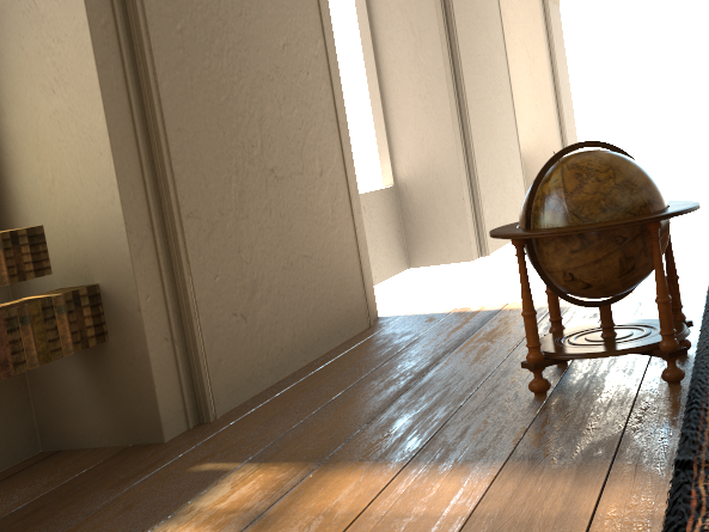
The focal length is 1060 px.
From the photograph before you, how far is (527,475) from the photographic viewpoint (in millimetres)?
4803

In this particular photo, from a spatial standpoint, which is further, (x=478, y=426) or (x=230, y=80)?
(x=230, y=80)

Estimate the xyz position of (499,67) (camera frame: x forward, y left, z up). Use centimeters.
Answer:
(1630, -224, 308)

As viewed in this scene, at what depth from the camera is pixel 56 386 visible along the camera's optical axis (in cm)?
686

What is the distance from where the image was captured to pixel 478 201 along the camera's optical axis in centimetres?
1422

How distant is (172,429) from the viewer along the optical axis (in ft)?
22.1

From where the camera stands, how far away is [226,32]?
7841 millimetres

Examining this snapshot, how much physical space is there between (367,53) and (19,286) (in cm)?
800

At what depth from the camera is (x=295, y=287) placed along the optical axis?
845 centimetres

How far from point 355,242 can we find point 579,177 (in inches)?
156

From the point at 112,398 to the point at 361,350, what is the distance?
2499 millimetres

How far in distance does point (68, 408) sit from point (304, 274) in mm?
2408

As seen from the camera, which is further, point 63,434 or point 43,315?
point 63,434

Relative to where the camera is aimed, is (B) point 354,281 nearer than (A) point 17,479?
No

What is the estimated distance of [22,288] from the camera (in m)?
6.84

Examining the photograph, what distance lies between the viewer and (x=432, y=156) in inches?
548

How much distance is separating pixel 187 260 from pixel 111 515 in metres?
2.09

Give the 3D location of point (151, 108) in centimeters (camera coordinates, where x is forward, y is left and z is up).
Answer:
(681, 128, 100)

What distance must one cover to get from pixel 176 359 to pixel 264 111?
2.33m

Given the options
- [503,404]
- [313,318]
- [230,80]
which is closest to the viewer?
[503,404]

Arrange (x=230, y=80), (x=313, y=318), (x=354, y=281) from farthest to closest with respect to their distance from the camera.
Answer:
(x=354, y=281) → (x=313, y=318) → (x=230, y=80)

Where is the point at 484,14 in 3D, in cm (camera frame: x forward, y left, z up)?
(1578, -196, 377)

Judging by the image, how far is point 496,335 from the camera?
8.37m
